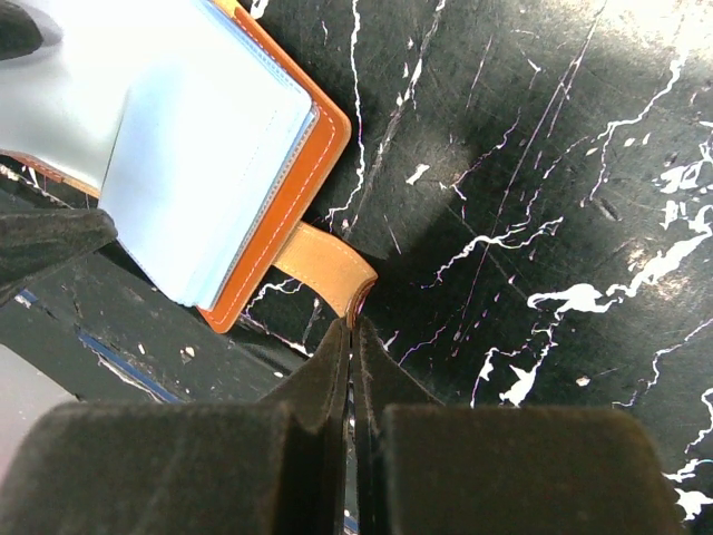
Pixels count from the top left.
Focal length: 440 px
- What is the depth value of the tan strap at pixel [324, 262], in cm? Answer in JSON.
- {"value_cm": 15.7}
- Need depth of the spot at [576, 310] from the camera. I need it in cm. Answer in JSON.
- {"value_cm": 13.5}
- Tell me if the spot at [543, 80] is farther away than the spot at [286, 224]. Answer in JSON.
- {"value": false}
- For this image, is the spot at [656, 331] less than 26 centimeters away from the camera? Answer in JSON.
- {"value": true}
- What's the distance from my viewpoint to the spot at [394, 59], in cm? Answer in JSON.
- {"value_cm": 12.8}
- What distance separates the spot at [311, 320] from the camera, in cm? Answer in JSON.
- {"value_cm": 17.8}
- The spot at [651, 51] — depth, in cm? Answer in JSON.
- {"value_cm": 10.5}
